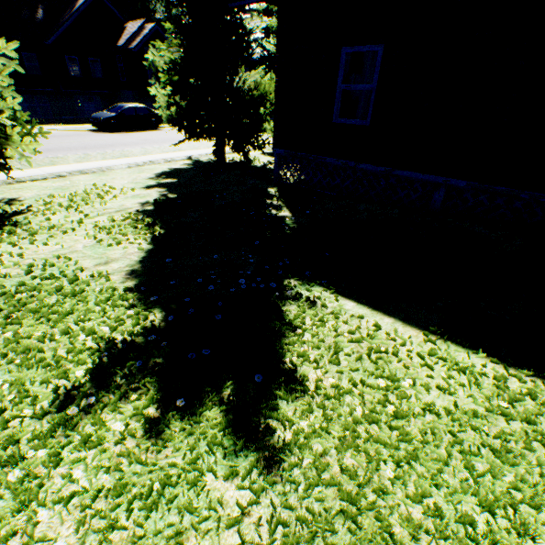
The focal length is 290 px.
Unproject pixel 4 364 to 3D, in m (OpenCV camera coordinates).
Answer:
(-2.82, 0.97, 3.05)

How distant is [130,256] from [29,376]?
8.56ft

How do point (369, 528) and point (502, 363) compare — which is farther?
point (502, 363)

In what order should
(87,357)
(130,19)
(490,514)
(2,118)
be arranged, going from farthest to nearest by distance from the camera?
(130,19) → (2,118) → (87,357) → (490,514)

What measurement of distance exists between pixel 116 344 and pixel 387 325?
330 centimetres

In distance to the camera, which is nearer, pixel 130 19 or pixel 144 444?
pixel 144 444

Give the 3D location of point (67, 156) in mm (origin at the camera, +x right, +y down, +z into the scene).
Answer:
(-8433, -4777, 11919)

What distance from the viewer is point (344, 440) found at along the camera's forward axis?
8.21 ft

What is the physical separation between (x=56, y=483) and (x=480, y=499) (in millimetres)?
3092

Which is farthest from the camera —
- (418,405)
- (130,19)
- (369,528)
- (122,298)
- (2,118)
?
(130,19)

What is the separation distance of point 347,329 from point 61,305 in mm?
3756

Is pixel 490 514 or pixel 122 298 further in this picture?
pixel 122 298

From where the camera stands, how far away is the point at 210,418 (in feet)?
8.54

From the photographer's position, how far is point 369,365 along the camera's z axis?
3.25 meters

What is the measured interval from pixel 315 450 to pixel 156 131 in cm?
2379

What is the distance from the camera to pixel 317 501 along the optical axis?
2.15 meters

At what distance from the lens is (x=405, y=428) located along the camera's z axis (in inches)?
100

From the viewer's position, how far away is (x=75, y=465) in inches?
88.4

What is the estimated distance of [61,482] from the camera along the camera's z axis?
209 centimetres

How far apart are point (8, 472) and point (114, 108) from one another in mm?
24149

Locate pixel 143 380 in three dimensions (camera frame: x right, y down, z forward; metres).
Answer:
(-1.26, 1.05, 2.86)

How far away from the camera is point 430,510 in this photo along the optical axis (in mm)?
2075

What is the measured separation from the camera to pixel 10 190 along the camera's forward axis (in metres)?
8.13
